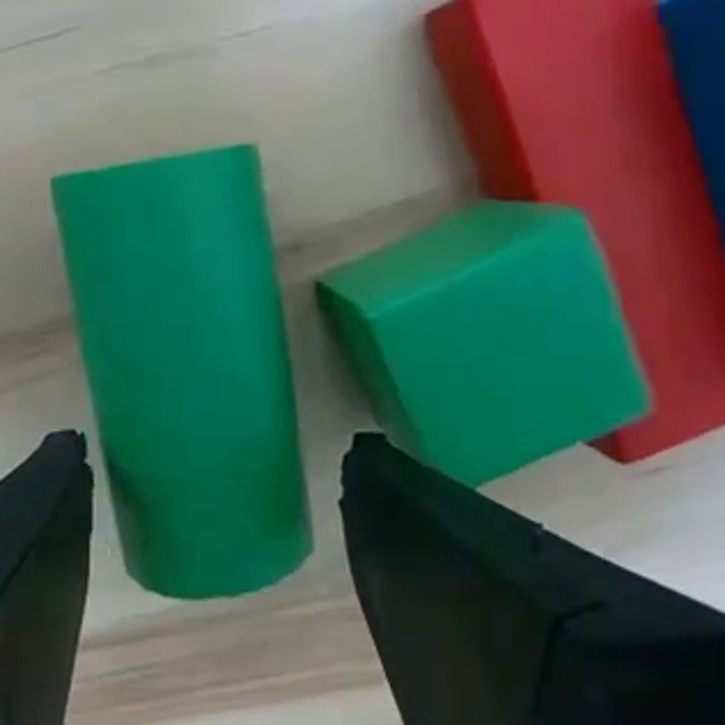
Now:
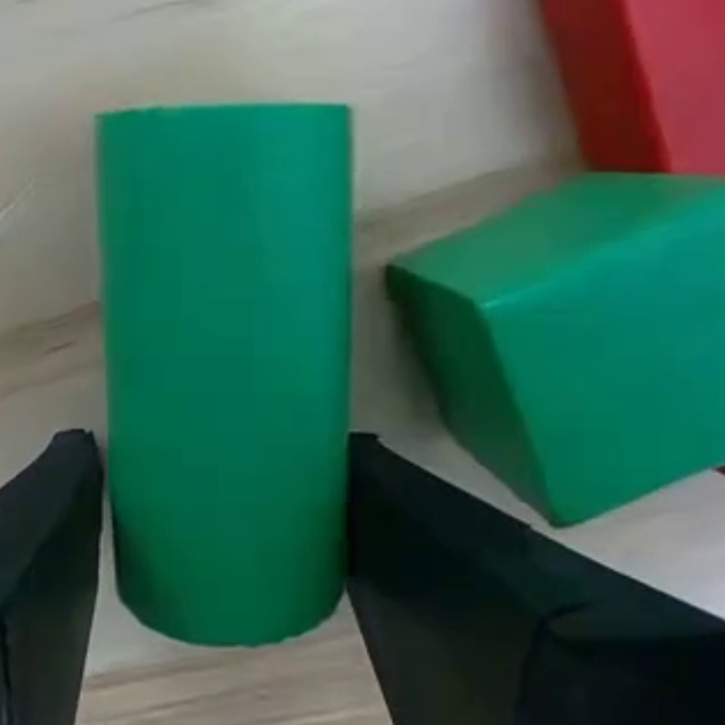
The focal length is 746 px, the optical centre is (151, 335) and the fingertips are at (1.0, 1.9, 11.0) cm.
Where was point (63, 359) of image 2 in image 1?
[46, 361]
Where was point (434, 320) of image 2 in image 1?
[347, 326]
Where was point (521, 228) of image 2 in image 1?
[417, 248]
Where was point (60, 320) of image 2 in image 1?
[43, 327]
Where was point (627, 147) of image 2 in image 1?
[509, 180]
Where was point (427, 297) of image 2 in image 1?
[340, 307]
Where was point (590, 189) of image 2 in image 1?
[476, 215]
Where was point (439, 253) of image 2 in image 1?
[354, 270]
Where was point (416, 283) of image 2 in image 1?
[332, 295]
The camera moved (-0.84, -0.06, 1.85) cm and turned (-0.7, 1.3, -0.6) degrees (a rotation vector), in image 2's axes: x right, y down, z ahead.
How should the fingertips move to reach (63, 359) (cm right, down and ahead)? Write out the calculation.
Same point in image 1: (46, 361)
Lens distortion: small
With the camera's turn undone = (46, 361) rotated by (0.7, -1.3, 0.6) degrees = (28, 351)
Parallax in x = 28 - 63 = -35 px
Pixels from centre = 28 - 151 = -123 px
Depth = (focal length · move right - pixels from centre · move ahead) / parallax = (746 · (-0.84) - (-123) · 1.85) / (-35) = (-626.64 - (-227.55)) / (-35) = -399.09 / (-35) = 11.4 cm
Right of the camera = (x - centre x) · depth / focal length = (63 - 151) · 11.4 / 746 = -1.3 cm
Down from the camera = (y - centre y) · depth / focal length = (359 - 335) · 11.4 / 746 = 0.4 cm
From the fingertips = (right, down, depth) - fingertips = (-1.3, 0.4, 11.4) - (1.0, 1.9, 11.0) = (-2.3, -1.5, 0.4) cm
Would closing now pinch that exact spot? maybe
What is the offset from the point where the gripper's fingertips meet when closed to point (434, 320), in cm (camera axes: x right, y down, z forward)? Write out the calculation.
Same point in image 1: (347, 326)
Lens distortion: small
With the camera's turn undone = (347, 326) rotated by (0.7, -1.3, 0.6) degrees = (329, 319)
Parallax in x = 329 - 434 = -105 px
Pixels from centre = 329 - 151 = 178 px
Depth = (focal length · move right - pixels from centre · move ahead) / parallax = (746 · (-0.84) - 178 · 1.85) / (-105) = (-626.64 - 329.3) / (-105) = -955.94 / (-105) = 9.1 cm
Right of the camera = (x - centre x) · depth / focal length = (434 - 151) · 9.1 / 746 = 3.5 cm
Down from the camera = (y - centre y) · depth / focal length = (320 - 335) · 9.1 / 746 = -0.2 cm
From the fingertips = (right, down, depth) - fingertips = (3.5, -0.2, 9.1) - (1.0, 1.9, 11.0) = (2.5, -2.1, -1.9) cm
Would closing now pinch that exact spot? no
